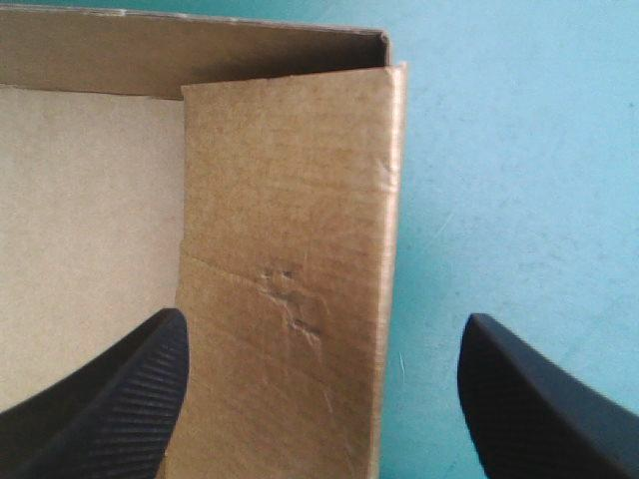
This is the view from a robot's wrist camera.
**Question:** Tell me the distance from the viewpoint to pixel (564, 439).
A) 14 millimetres
B) 43 millimetres
C) 24 millimetres
D) 75 millimetres
**Answer:** D) 75 millimetres

**Question:** Would you say pixel (603, 75) lies more than 90 millimetres from where the camera is?
A) Yes
B) No
**Answer:** A) Yes

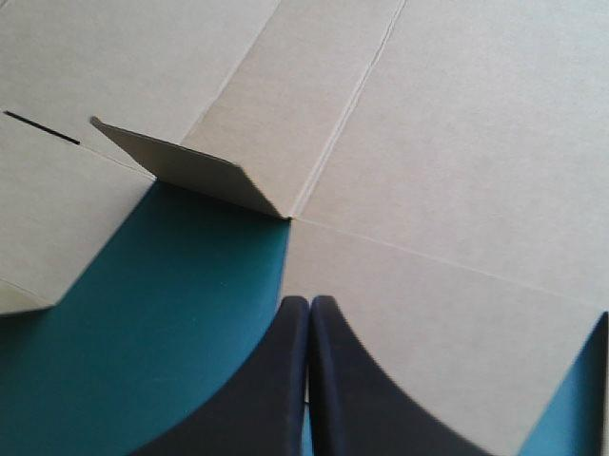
**Question:** Tell me the distance from the viewpoint to pixel (307, 256).
A) 296 millimetres
B) 597 millimetres
**Answer:** A) 296 millimetres

**Question:** Would you say pixel (212, 426) lies more than 80 millimetres from where the camera is?
A) Yes
B) No
**Answer:** B) No

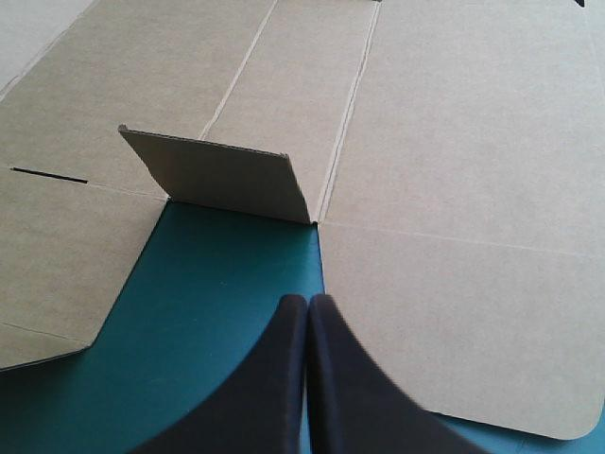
**Question:** Tell me the distance from the viewpoint to pixel (87, 198).
A) 333 millimetres
B) 168 millimetres
**Answer:** A) 333 millimetres

**Question:** Would you say pixel (47, 319) lies more than 700 millimetres from where the camera is?
A) No
B) Yes
**Answer:** A) No

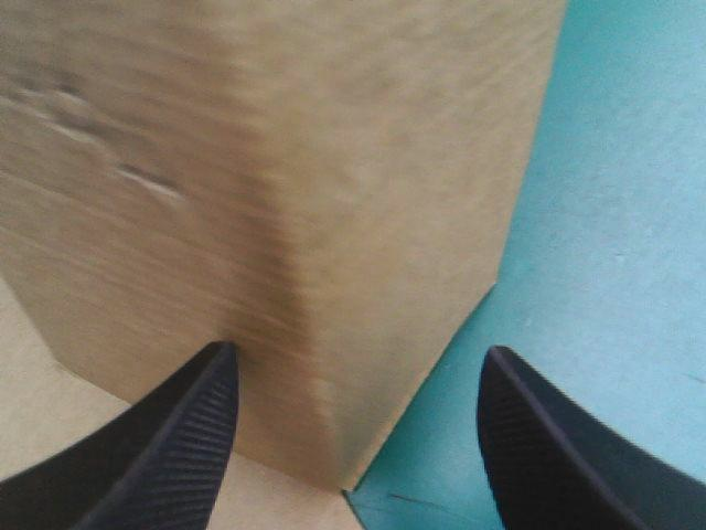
**Question:** Tell me the distance from the viewpoint to pixel (575, 478).
A) 26 millimetres
B) 75 millimetres
C) 44 millimetres
D) 16 millimetres
**Answer:** B) 75 millimetres

**Question:** Would you say pixel (530, 184) lies more than 200 millimetres from where the camera is?
A) No
B) Yes
**Answer:** B) Yes

